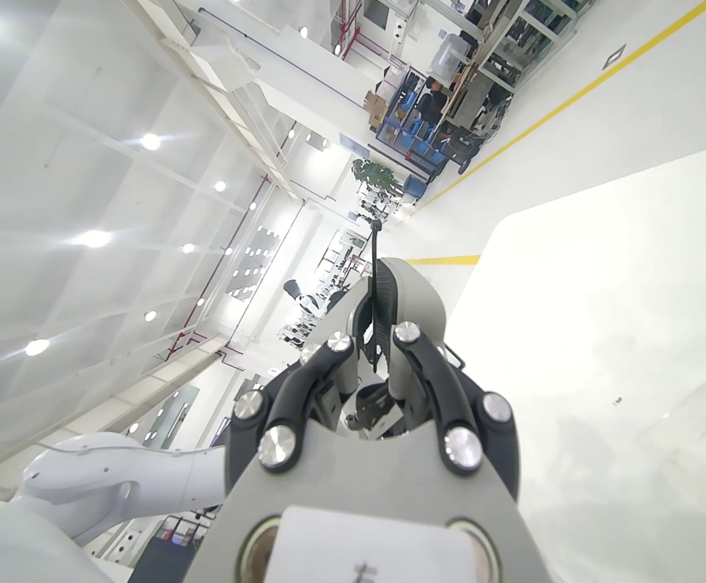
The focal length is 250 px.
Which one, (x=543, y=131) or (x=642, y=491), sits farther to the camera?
(x=543, y=131)

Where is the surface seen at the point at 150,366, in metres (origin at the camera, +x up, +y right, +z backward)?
(-2.334, -5.561, -6.122)

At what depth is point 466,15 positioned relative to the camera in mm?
3387

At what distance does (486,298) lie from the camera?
651 mm

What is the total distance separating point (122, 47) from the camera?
11.238 feet

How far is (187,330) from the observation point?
268.66 inches

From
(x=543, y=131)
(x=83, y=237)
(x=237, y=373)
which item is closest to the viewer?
(x=543, y=131)

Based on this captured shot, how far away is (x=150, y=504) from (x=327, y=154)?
7.562 meters

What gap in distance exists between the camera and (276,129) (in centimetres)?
626.0

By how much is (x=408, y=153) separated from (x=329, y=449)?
5335 mm

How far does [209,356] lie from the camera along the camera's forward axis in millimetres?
6725

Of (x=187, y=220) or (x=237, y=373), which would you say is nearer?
(x=187, y=220)

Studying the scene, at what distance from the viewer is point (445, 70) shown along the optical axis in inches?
141.19

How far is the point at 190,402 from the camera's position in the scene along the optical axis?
6.174m

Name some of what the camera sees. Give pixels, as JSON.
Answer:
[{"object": "zip tie", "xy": [374, 260]}]

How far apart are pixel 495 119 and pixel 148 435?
9331 millimetres

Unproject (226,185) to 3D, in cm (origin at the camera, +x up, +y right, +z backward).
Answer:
(222.3, -376.8, -624.3)
